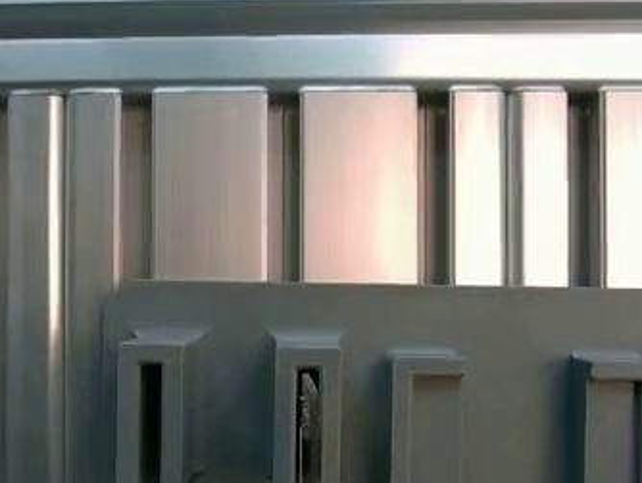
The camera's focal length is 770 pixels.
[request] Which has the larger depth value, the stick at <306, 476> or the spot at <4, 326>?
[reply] The spot at <4, 326>
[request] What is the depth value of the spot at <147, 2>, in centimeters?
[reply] 20 cm
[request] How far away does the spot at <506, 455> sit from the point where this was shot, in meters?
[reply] 0.20 m
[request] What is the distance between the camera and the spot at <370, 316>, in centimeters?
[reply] 20 cm
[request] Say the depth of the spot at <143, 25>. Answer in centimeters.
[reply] 20 cm
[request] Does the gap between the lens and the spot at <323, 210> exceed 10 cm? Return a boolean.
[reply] True
